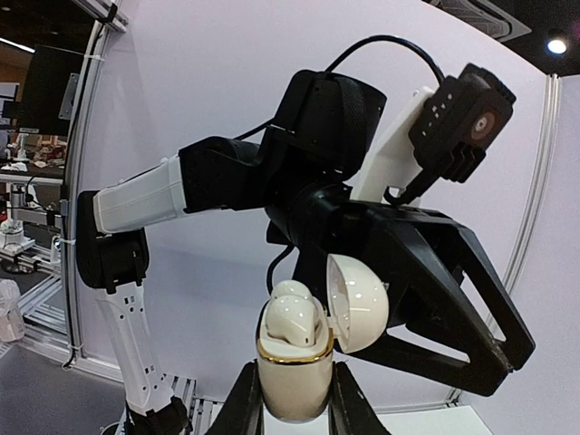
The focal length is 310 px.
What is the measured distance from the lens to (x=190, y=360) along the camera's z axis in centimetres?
61.1

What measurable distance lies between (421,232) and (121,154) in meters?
0.541

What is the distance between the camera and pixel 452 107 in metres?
0.112

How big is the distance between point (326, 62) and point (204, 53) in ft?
0.728

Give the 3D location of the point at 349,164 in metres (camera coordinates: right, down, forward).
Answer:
(0.039, -0.035, 0.204)

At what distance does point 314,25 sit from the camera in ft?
1.622

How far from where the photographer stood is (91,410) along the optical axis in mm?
434

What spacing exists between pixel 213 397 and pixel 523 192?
0.902 metres

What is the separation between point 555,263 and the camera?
0.529m

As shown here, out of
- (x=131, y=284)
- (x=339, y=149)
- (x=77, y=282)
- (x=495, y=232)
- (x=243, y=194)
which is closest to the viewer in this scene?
(x=339, y=149)

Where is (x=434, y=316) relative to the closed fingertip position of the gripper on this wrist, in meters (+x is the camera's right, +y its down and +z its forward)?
(0.076, 0.001, 0.056)

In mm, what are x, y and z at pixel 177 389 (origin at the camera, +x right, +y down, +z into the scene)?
(-255, 385, 584)

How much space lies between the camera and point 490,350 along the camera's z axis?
0.091 m

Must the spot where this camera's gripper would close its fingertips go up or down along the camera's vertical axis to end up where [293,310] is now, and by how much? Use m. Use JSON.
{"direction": "up", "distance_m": 0.028}

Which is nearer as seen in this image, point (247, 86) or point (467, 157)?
point (467, 157)

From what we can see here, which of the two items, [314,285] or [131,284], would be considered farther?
[131,284]

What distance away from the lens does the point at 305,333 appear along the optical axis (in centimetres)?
7.8

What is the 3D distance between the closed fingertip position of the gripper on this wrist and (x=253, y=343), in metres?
0.570

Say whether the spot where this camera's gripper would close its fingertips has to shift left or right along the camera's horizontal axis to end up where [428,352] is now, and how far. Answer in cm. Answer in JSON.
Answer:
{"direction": "right", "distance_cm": 5.7}

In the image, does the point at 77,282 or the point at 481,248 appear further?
the point at 77,282

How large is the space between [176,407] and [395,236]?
0.445 metres

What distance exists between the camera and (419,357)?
114 mm

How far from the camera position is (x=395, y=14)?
19.71 inches

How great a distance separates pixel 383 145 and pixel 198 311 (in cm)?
55.0

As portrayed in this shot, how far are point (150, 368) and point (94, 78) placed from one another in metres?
0.514

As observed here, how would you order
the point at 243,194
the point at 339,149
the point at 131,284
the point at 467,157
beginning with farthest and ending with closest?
the point at 131,284
the point at 243,194
the point at 339,149
the point at 467,157

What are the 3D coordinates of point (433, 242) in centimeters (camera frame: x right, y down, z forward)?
(7.5, 1.4, 15.1)
